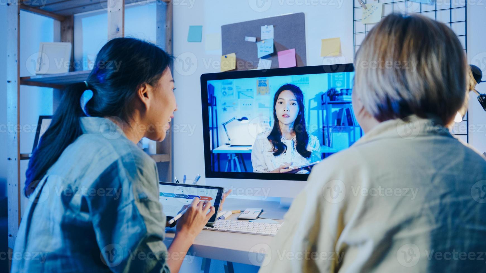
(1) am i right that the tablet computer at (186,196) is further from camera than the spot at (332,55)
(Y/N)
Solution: N
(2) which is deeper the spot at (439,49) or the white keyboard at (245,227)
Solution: The white keyboard at (245,227)
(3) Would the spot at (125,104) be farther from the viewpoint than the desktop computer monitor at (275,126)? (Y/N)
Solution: N
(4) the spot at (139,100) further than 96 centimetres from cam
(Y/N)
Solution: Y
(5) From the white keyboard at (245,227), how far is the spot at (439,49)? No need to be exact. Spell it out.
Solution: Eighty-four centimetres
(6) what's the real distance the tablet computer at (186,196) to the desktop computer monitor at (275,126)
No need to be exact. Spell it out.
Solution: Forty centimetres
